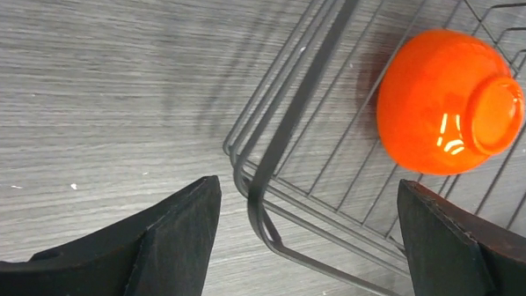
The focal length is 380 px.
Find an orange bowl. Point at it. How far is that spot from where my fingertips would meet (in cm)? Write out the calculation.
Where the fingertips would meet: pixel (305, 186), depth: about 14.9 cm
Orange bowl: pixel (449, 105), depth: about 24.2 cm
Forward = object depth - fingertip depth = 24.2 - 14.9 = 9.3 cm
Right of the fingertips: about 9.0 cm
Down from the fingertips: about -4.0 cm
Total distance = sqrt(forward^2 + right^2 + down^2) = sqrt(9.3^2 + 9.0^2 + (-4.0)^2) = 13.5 cm
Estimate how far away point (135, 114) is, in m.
0.21
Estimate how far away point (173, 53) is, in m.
0.22
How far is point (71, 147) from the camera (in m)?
0.20
